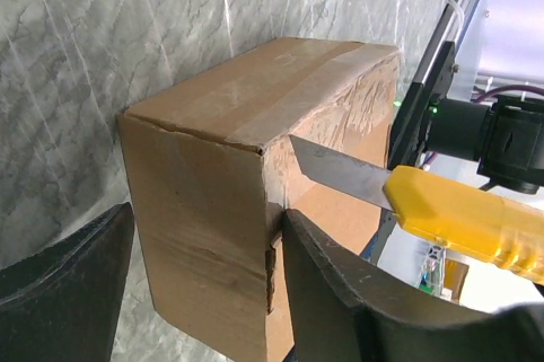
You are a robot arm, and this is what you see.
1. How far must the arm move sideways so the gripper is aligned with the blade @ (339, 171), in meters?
right by 0.039 meters
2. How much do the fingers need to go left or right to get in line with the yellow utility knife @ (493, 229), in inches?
right by 2.8 inches
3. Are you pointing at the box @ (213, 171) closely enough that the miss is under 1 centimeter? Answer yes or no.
no
